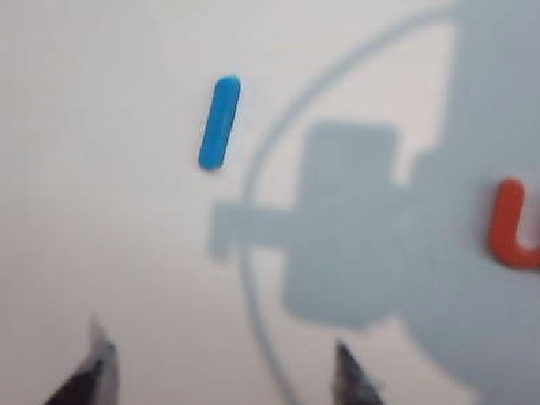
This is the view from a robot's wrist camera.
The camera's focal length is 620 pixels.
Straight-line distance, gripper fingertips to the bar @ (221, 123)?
4.7 in
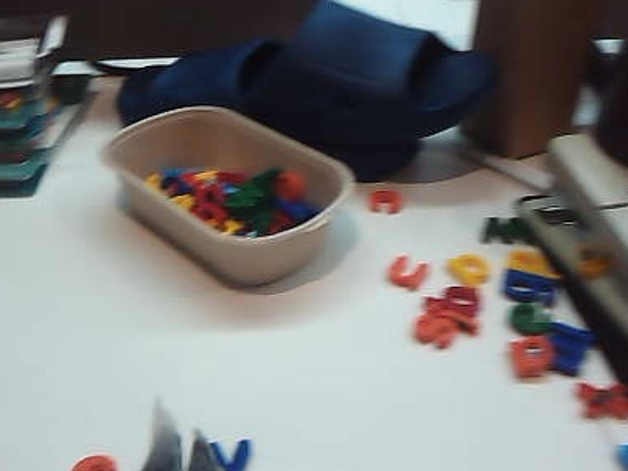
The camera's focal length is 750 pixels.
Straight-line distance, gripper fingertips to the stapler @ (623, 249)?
15.8 in
